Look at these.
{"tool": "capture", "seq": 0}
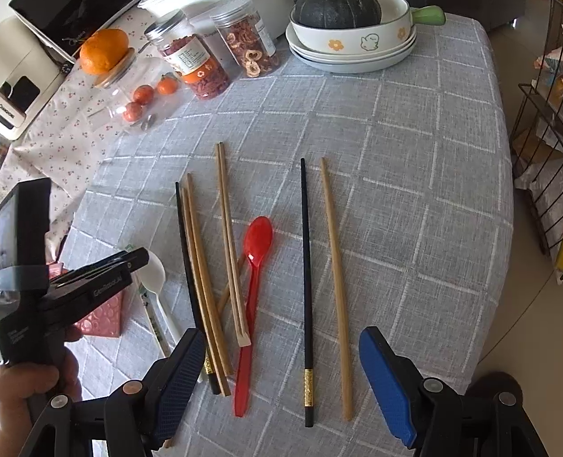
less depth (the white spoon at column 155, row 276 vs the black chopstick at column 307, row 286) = The black chopstick
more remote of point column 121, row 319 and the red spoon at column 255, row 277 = Point column 121, row 319
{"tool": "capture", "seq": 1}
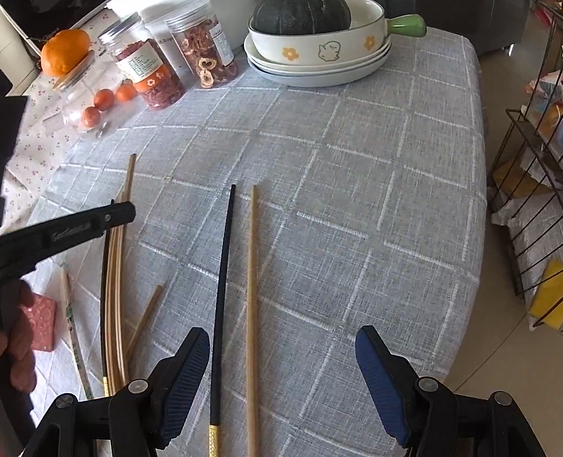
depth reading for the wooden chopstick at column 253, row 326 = 18.4 centimetres
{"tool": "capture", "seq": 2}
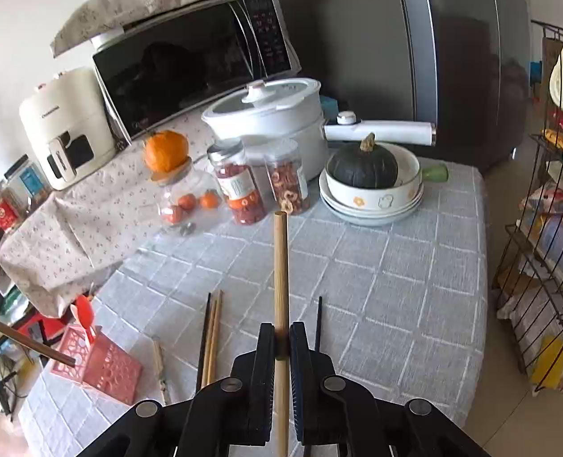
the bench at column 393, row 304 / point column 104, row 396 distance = 39.3 centimetres
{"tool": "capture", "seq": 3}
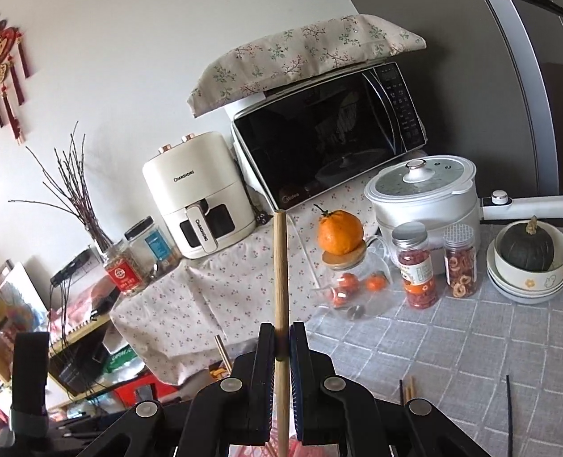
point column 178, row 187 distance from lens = 62.4 centimetres
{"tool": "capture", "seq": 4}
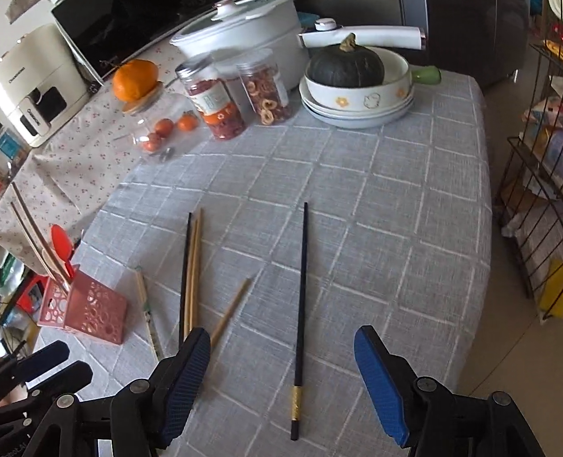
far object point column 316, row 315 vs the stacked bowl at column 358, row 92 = The stacked bowl at column 358, row 92
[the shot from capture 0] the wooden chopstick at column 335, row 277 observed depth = 21.8 centimetres
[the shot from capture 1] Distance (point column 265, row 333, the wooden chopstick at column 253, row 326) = 1.0 centimetres
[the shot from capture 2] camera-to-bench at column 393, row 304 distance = 30.4 centimetres
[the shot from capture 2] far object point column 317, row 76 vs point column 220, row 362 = Point column 317, row 76
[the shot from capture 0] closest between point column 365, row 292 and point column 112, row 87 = Point column 365, row 292
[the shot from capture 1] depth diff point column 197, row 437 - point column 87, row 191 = -14.9 centimetres
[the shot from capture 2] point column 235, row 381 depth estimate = 7.7 centimetres
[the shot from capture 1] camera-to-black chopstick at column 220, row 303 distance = 19.8 centimetres
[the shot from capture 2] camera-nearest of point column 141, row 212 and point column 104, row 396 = Point column 104, row 396
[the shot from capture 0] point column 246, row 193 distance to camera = 28.5 centimetres
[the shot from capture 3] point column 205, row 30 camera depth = 76.2 centimetres
